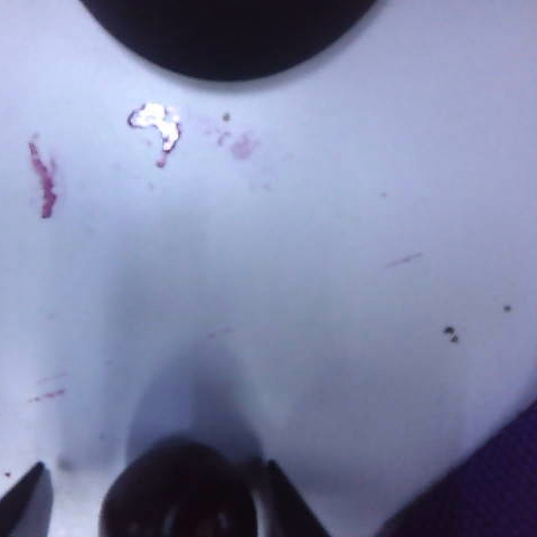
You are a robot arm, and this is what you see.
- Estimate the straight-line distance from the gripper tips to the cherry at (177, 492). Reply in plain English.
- The Euclidean distance from the gripper fingertips to the cherry at (177, 492) is 0.9 centimeters.
